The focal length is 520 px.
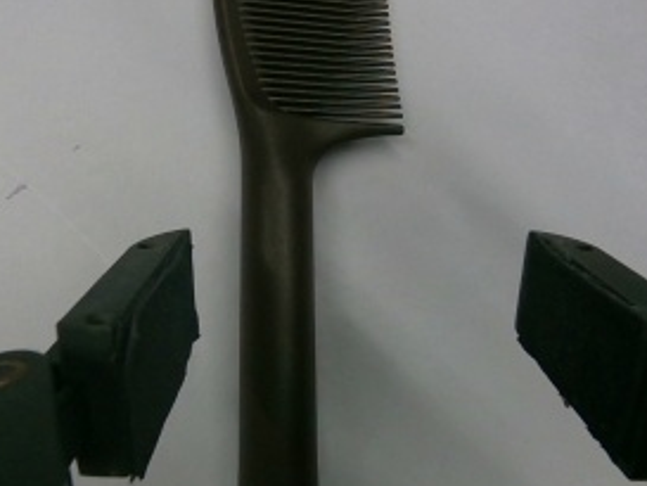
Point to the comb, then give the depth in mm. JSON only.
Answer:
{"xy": [283, 243], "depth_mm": 128}

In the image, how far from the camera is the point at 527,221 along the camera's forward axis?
0.499 ft

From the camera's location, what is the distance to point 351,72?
145 millimetres

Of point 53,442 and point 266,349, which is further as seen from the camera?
point 266,349

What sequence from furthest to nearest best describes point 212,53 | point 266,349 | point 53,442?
1. point 212,53
2. point 266,349
3. point 53,442

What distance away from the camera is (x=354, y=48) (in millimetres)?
146

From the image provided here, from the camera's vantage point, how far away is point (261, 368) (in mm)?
124

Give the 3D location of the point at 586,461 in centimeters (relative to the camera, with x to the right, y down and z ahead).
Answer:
(7.4, 6.1, 14.7)

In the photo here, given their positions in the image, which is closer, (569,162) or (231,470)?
(231,470)

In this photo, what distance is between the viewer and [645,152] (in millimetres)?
160

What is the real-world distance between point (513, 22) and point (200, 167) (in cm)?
10.6

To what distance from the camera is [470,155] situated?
0.152 meters

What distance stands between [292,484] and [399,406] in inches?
1.45

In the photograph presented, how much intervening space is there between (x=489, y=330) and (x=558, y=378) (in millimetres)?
59

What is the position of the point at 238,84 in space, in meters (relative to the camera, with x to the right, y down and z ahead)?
(-0.023, -0.043, 0.137)

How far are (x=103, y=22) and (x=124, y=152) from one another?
0.127 ft

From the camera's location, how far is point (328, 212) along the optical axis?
0.145m

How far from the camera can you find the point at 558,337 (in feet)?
0.291
